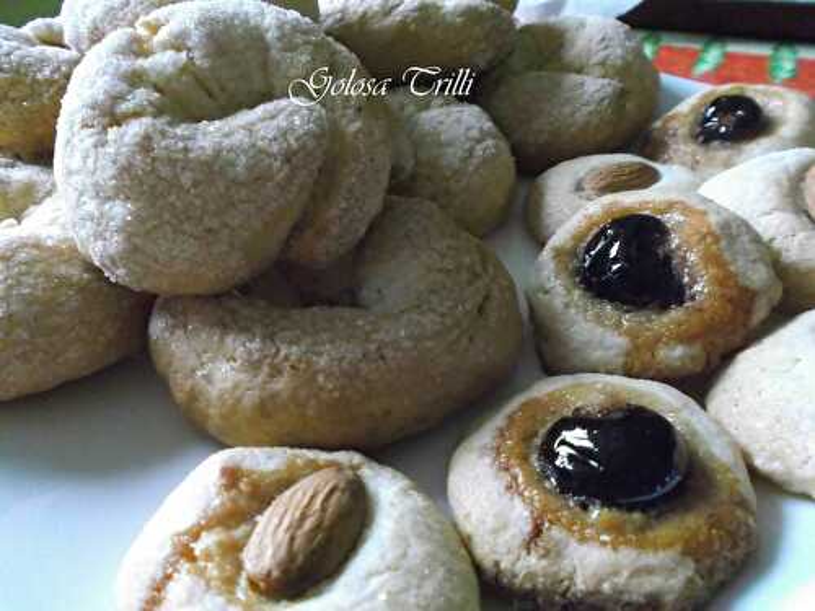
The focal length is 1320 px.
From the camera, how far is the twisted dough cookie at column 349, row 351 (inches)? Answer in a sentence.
The twisted dough cookie at column 349, row 351 has a depth from the camera of 8.3 inches.
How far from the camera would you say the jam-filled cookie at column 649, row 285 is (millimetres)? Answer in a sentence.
Looking through the camera, the jam-filled cookie at column 649, row 285 is about 221 millimetres away.
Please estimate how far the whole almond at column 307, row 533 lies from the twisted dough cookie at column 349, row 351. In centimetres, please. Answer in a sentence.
The twisted dough cookie at column 349, row 351 lies at a distance from the whole almond at column 307, row 533 of about 3.7 centimetres.
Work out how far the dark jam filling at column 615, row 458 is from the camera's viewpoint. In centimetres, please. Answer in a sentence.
The dark jam filling at column 615, row 458 appears at a camera distance of 18.9 centimetres.
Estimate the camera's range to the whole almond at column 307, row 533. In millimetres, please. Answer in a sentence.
The whole almond at column 307, row 533 sits 182 millimetres from the camera.
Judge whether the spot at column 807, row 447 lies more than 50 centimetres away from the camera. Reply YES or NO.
NO
